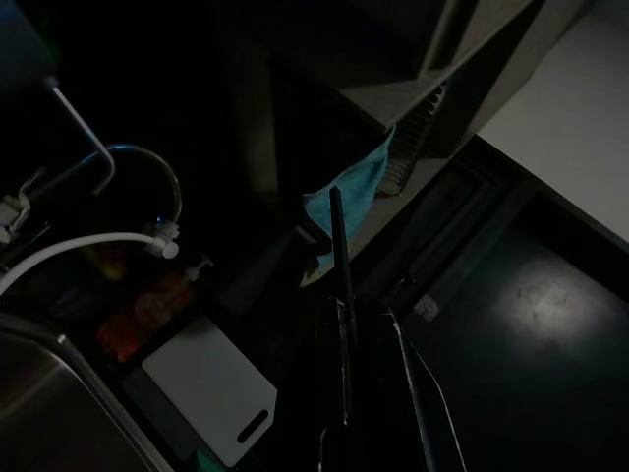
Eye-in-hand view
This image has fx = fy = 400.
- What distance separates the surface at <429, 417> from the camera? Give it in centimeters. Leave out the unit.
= 6.9
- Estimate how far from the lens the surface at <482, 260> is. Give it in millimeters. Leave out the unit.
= 1069
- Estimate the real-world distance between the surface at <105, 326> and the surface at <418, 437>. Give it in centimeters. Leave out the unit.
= 81.0
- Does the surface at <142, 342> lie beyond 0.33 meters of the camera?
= yes
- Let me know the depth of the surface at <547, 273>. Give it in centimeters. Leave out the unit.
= 107.5
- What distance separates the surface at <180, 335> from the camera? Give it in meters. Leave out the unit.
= 0.885
